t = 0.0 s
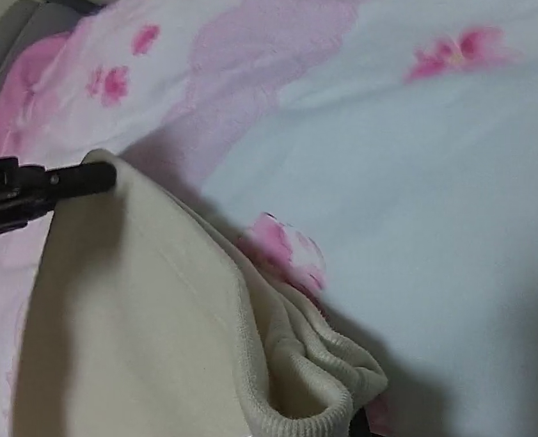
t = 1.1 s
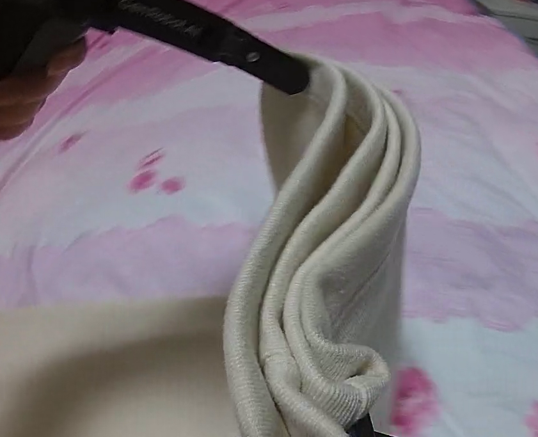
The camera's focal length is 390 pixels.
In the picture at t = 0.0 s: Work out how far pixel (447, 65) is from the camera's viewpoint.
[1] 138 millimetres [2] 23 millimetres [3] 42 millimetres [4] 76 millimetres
[1] 138 millimetres
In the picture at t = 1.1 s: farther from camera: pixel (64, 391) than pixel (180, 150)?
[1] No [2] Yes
[1] No
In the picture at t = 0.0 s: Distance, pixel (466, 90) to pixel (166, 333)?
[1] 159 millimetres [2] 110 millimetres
[1] 159 millimetres
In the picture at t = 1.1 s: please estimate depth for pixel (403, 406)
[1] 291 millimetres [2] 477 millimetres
[1] 291 millimetres
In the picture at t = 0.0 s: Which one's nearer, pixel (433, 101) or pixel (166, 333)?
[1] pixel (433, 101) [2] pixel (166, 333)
[1] pixel (433, 101)
